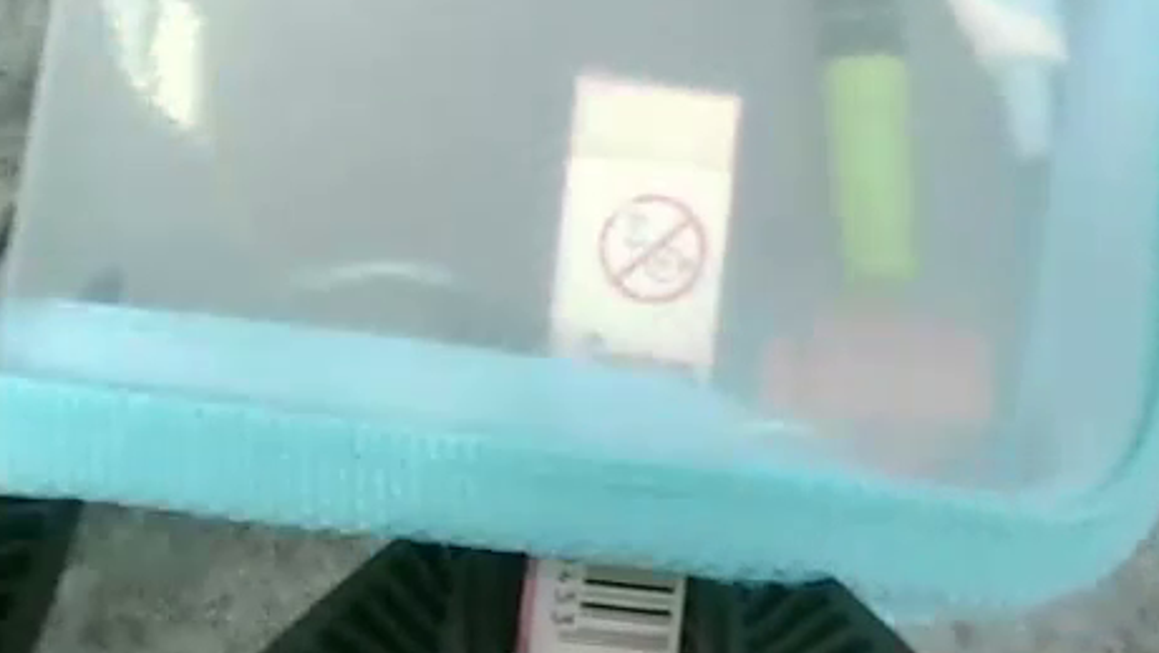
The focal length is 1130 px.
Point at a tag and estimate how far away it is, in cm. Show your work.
Position in the image: (600, 621)
Endpoints: (518, 626), (678, 643)
Size in the image = √((678 − 518)² + (643 − 626)²) = 161 px
Real size ≈ 1.7 cm
Distance = focal length × real size / size in the image = 1130 × 1.7 / 161 = 11.9 cm
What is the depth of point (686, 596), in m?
0.116
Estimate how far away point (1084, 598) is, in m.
0.224
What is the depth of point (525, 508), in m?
0.105
